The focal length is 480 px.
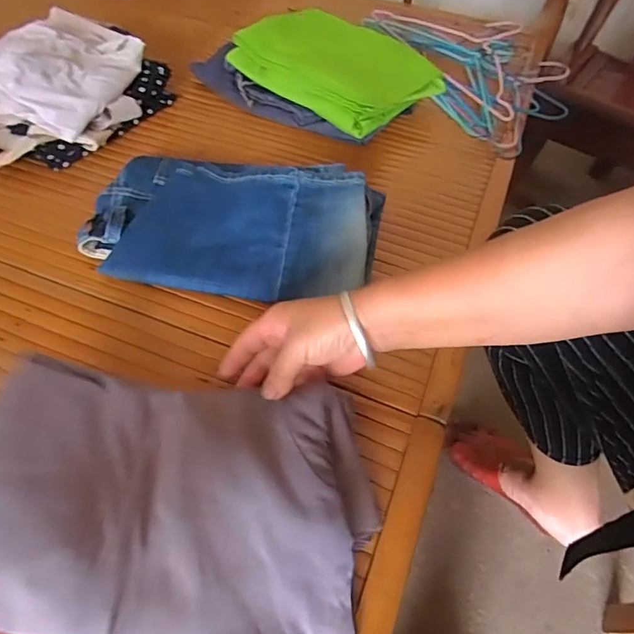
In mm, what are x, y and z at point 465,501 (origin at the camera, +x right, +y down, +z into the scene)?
(217, 270, 699)

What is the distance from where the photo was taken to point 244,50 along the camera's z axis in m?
0.70

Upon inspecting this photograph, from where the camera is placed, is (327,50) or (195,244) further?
(327,50)

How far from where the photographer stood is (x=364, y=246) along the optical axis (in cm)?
49.3

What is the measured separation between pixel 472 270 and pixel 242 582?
0.27m

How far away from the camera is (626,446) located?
1.344 feet

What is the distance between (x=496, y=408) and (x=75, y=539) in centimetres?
63.0

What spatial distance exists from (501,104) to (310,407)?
24.45 inches

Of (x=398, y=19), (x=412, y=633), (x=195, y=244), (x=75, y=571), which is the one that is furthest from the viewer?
(x=398, y=19)

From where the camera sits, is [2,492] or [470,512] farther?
[470,512]

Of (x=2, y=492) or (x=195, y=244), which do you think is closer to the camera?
(x=2, y=492)

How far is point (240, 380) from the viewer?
416 millimetres

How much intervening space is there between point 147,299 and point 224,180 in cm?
17.6

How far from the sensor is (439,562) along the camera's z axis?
64.4 centimetres

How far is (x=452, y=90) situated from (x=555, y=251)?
54.6cm

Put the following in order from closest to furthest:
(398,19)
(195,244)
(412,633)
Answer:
(195,244), (412,633), (398,19)

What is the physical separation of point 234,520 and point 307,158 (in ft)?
1.61

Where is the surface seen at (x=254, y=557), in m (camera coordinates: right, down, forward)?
(-0.043, 0.166, 0.331)

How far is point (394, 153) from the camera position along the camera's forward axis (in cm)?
67.5

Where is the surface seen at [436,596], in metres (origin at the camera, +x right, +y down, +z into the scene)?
(0.154, 0.362, 0.619)

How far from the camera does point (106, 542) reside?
12.65 inches

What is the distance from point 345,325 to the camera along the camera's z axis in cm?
35.0

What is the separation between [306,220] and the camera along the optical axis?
1.676ft
